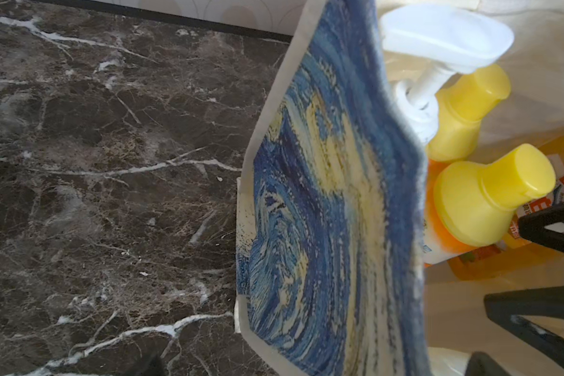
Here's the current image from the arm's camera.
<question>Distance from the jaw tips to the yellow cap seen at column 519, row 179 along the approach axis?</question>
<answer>About 8.3 centimeters</answer>
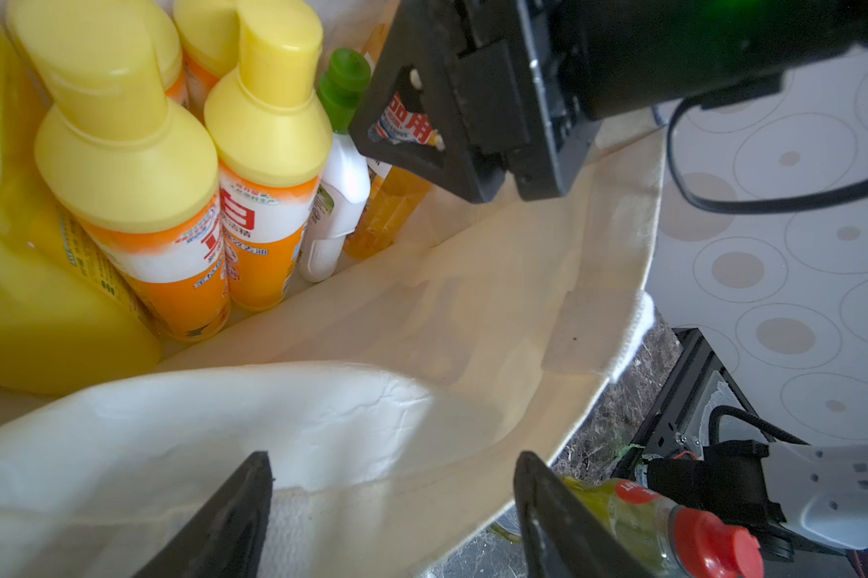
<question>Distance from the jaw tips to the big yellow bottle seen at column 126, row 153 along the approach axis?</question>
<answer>About 4.5 centimeters</answer>
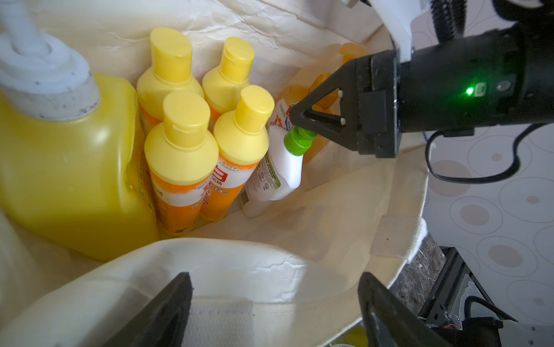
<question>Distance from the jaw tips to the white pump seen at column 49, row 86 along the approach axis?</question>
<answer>About 3.2 centimeters</answer>
